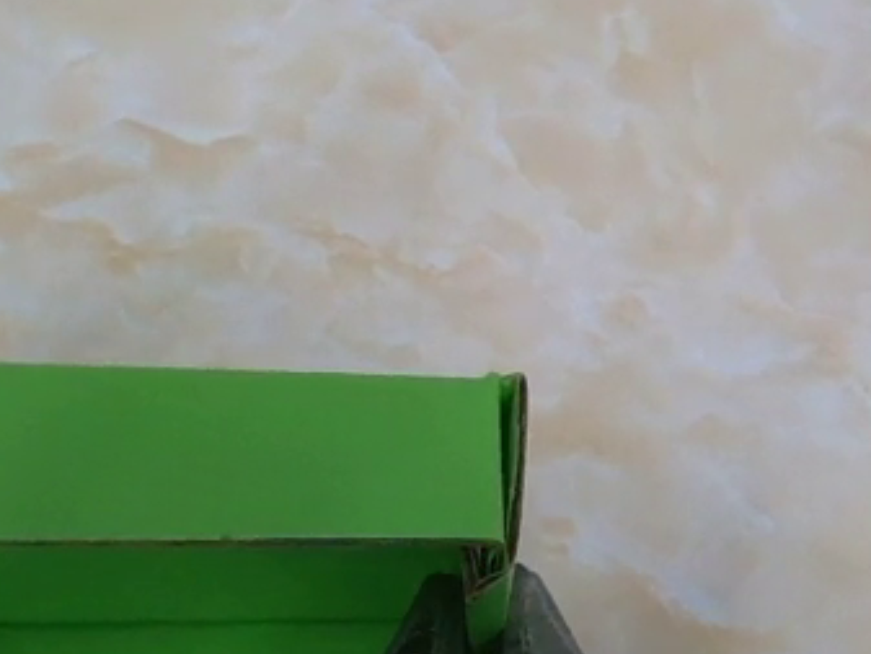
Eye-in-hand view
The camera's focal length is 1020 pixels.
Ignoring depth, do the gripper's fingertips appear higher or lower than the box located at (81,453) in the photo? Lower
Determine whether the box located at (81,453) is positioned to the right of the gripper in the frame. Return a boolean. False
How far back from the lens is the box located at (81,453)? 10.5 cm
